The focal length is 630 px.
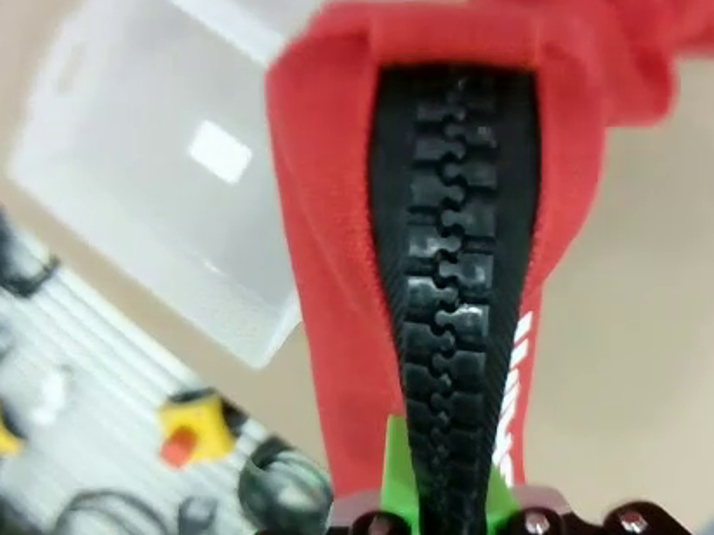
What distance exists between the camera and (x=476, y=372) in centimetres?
9.3

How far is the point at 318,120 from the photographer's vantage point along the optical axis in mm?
96

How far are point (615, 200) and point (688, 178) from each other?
68 mm

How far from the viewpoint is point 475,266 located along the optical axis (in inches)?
3.49

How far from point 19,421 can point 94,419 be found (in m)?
0.146

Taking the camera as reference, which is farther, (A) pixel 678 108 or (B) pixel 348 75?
(A) pixel 678 108

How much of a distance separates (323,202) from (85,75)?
0.495m

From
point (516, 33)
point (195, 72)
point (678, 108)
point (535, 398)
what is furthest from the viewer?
point (535, 398)

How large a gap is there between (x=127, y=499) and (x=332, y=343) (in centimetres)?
84.2

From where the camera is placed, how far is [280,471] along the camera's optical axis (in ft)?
2.519

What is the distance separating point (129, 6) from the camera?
0.482 metres

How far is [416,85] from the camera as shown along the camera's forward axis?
93mm

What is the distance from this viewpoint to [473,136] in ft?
0.293

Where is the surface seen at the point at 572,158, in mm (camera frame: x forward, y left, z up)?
(95, -34, 17)

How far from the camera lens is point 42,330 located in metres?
0.790

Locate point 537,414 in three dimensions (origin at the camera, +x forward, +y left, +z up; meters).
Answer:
(0.562, -0.167, -0.138)

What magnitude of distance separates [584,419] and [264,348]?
0.302 m

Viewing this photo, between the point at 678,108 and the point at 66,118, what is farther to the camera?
the point at 66,118

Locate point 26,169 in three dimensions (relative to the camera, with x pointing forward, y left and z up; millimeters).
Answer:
(505, 295, 86)

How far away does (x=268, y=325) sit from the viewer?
55.6cm

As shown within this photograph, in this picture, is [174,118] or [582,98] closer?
[582,98]

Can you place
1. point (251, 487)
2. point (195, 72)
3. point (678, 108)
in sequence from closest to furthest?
point (678, 108)
point (195, 72)
point (251, 487)

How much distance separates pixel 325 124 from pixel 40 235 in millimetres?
590
